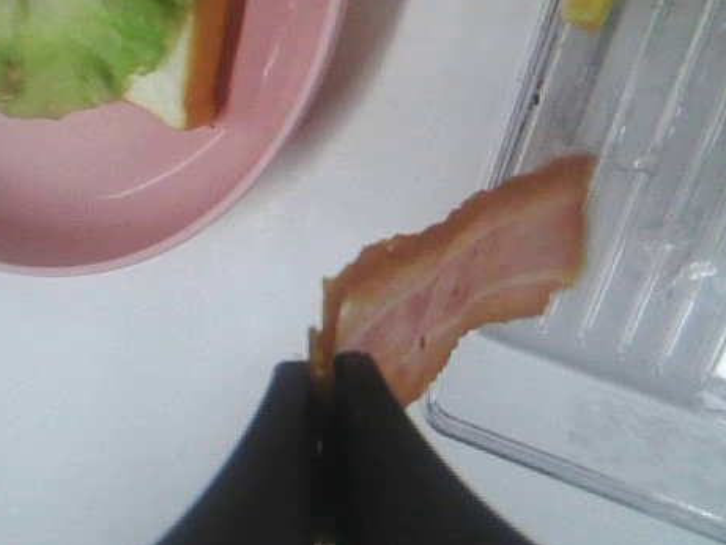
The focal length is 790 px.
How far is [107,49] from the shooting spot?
208 mm

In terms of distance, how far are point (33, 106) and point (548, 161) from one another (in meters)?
0.146

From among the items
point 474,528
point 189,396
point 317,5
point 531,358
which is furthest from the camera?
point 189,396

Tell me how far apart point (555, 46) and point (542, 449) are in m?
0.104

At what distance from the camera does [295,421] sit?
97 millimetres

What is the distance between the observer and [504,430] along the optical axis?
24.9 centimetres

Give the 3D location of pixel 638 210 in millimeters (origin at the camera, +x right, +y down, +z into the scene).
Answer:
(74, -17, 219)

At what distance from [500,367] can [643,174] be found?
70 mm

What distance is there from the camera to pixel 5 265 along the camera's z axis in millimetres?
236

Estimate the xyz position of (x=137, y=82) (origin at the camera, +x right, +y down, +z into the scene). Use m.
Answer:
(-0.062, -0.052, 0.211)

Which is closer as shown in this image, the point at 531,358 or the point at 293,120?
the point at 293,120

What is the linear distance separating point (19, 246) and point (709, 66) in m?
0.202

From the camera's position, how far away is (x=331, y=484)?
11.1 centimetres

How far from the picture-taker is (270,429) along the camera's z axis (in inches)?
3.76

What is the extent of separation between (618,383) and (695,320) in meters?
0.028

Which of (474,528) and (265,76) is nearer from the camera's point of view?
(474,528)

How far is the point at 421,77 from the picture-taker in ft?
0.717

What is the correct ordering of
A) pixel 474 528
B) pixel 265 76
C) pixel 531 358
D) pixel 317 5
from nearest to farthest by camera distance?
pixel 474 528 → pixel 317 5 → pixel 265 76 → pixel 531 358

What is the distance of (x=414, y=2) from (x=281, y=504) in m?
0.165

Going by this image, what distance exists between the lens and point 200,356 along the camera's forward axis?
0.265 meters

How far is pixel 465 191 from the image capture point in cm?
22.8

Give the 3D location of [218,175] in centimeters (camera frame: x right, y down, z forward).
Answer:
(-4.2, -2.8, 22.4)
